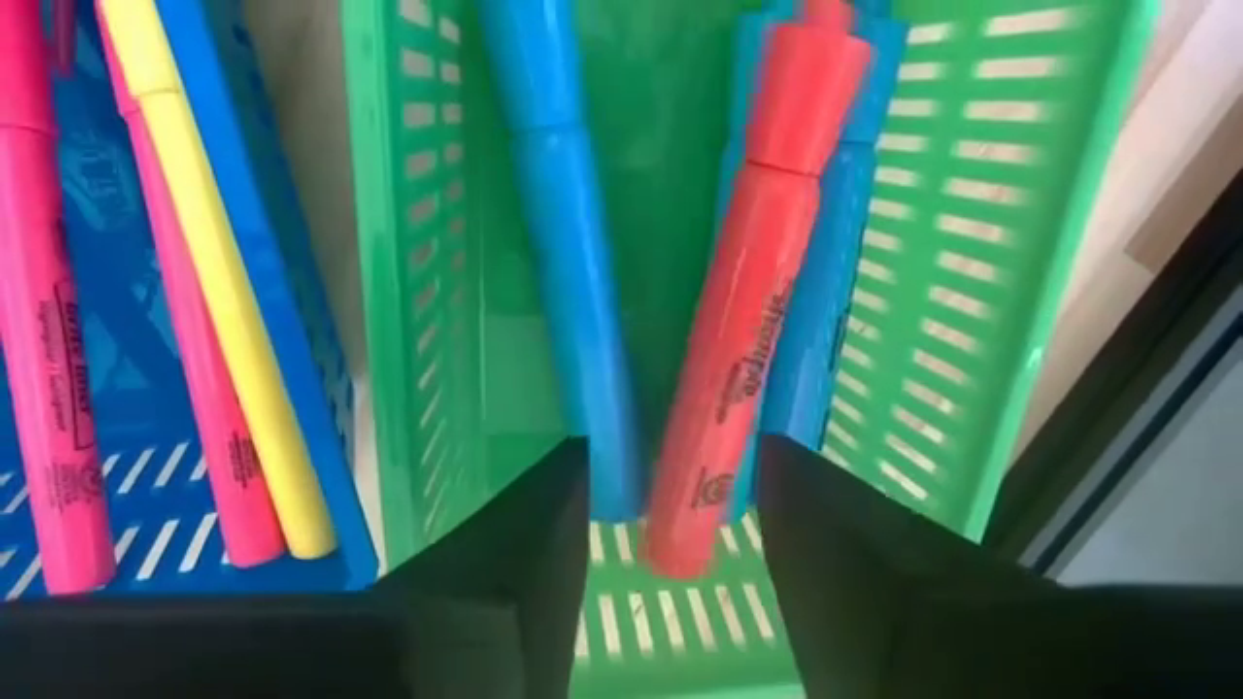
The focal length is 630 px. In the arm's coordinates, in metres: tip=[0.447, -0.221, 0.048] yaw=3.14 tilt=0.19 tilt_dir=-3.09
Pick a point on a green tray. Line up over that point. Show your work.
Green tray: pixel (416, 292)
Spot straight below the gripper: (642, 388)
Offset right in the image ≈ -0.041 m
Offset up in the image ≈ 0.030 m
Image right, in the arm's axes = (cos(yaw), sin(yaw)) = (cos(3.14), sin(3.14)) = (-1.000, 0.002)
Image up, in the arm's axes = (-sin(yaw), cos(yaw)) = (-0.002, -1.000)
Move = offset right × image right + offset up × image up = -0.041 × (-1.000, 0.002) + 0.030 × (-0.002, -1.000) = (0.041, -0.030) m
New position = tip + move = (0.447, -0.221) + (0.041, -0.030) = (0.488, -0.251) m
Distance to move = √(0.041² + (-0.030)²) = 0.051 m
Already lined up (within 0.02 m)? 0.051 ≥ 0.02, so no
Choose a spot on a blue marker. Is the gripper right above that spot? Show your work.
Blue marker: pixel (554, 233)
Spot straight below the gripper: (642, 388)
Offset right in the image ≈ -0.018 m
Offset up in the image ≈ 0.034 m
Image right, in the arm's axes = (cos(yaw), sin(yaw)) = (cos(3.14), sin(3.14)) = (-1.000, 0.002)
Image up, in the arm's axes = (-sin(yaw), cos(yaw)) = (-0.002, -1.000)
Move = offset right × image right + offset up × image up = -0.018 × (-1.000, 0.002) + 0.034 × (-0.002, -1.000) = (0.018, -0.034) m
New position = tip + move = (0.447, -0.221) + (0.018, -0.034) = (0.465, -0.255) m
Distance to move = √(0.018² + (-0.034)²) = 0.038 m
Lined up (within 0.02 m)? 0.038 ≥ 0.02, so no
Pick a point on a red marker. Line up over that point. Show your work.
Red marker: pixel (748, 292)
Spot straight below the gripper: (642, 388)
Offset right in the image ≈ 0.017 m
Offset up in the image ≈ 0.024 m
Image right, in the arm's axes = (cos(yaw), sin(yaw)) = (cos(3.14), sin(3.14)) = (-1.000, 0.002)
Image up, in the arm's axes = (-sin(yaw), cos(yaw)) = (-0.002, -1.000)
Move = offset right × image right + offset up × image up = 0.017 × (-1.000, 0.002) + 0.024 × (-0.002, -1.000) = (-0.017, -0.024) m
New position = tip + move = (0.447, -0.221) + (-0.017, -0.024) = (0.430, -0.245) m
Distance to move = √((-0.017)² + (-0.024)²) = 0.029 m
Already lined up (within 0.02 m)? 0.029 ≥ 0.02, so no
